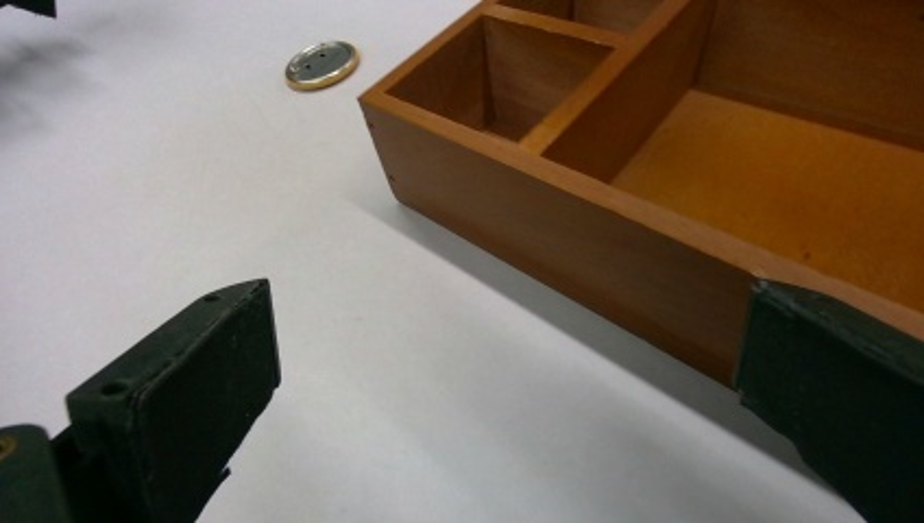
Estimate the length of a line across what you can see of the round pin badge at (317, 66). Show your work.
Physical size: about 4.1 cm
Edges: (287, 77), (355, 54)
Apparent size = sqrt((355 - 287)^2 + (77 - 54)^2) = 72 px
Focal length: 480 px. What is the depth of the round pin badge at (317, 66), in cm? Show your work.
Depth = focal length * physical size / apparent size = 480 * 4.1 / 72 = 27.3 cm
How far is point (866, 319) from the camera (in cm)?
6.8
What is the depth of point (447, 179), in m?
0.156
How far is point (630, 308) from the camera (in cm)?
13.7
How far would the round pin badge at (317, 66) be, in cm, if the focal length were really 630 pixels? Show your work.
Depth = focal length * physical size / apparent size = 630 * 4.1 / 72 = 35.9 cm
